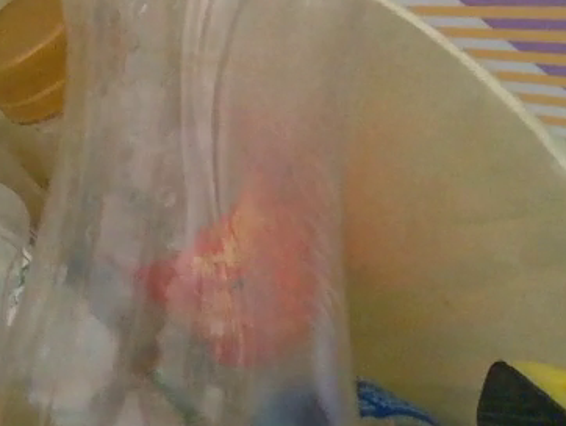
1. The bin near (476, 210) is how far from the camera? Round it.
16 cm
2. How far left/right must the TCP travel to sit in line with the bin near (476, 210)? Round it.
Right by 6 cm
